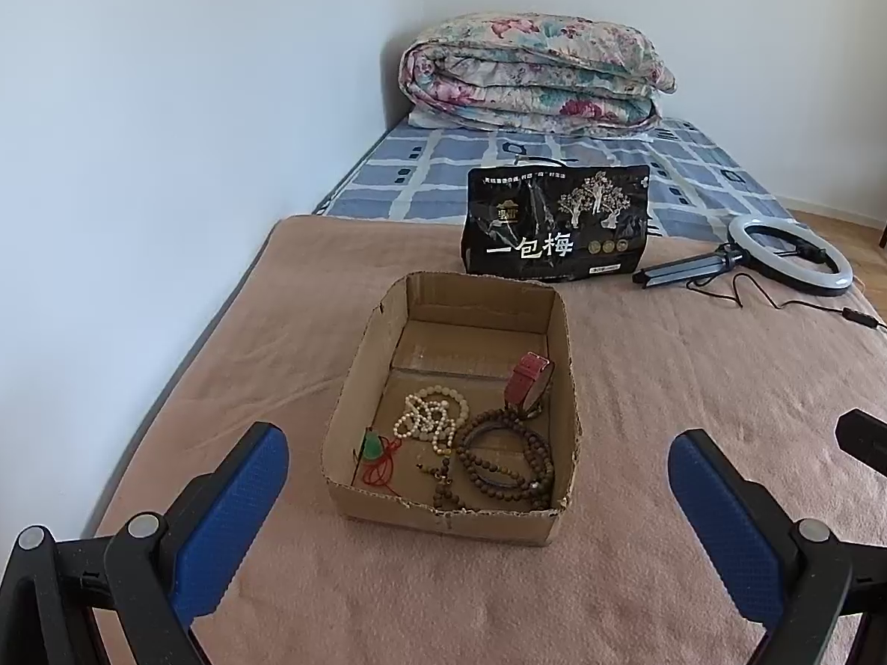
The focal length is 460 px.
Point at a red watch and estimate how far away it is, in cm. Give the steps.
Position in the image: (530, 381)
Opposite edges: (516, 408), (538, 354)
Size in pixels = sqrt((538 - 516)^2 + (408 - 354)^2) = 58 px
Actual size: about 4.8 cm
Depth = focal length * actual size / size in pixels = 460 * 4.8 / 58 = 38.1 cm
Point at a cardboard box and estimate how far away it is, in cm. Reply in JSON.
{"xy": [450, 512], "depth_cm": 26.5}
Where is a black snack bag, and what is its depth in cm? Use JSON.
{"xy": [559, 224], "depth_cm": 55.1}
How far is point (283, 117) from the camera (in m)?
0.634
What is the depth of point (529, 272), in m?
0.569
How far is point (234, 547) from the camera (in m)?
0.078
